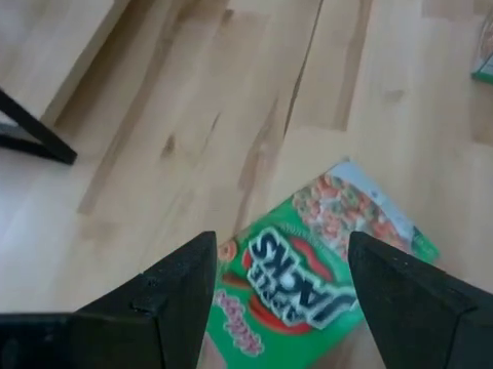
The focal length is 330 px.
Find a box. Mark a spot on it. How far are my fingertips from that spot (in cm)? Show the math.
Where the fingertips would meet: at (284, 245), depth ≈ 11.0 cm
Box: at (326, 255), depth ≈ 16.9 cm
Forward = object depth - fingertip depth = 16.9 - 11.0 = 5.9 cm
Right of the fingertips ≈ 2.7 cm
Down from the fingertips ≈ 1.6 cm
Straight-line distance = √(forward² + right² + down²) = √(5.9² + 2.7² + 1.6²) = 6.7 cm
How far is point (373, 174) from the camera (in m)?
0.23
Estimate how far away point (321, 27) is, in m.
0.30
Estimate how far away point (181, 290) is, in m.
0.07
